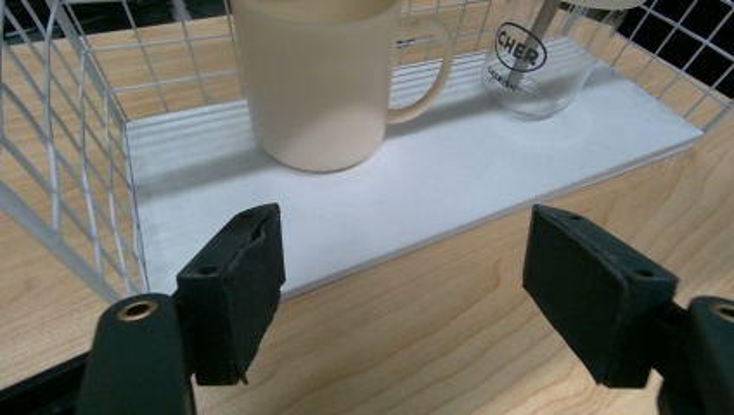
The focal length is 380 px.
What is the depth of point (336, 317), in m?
0.191
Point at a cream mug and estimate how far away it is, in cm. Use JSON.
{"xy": [314, 44], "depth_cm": 16.4}
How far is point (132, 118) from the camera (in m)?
0.266
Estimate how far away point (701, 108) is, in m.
0.340
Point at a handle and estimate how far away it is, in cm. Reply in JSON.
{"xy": [426, 26], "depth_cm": 19.2}
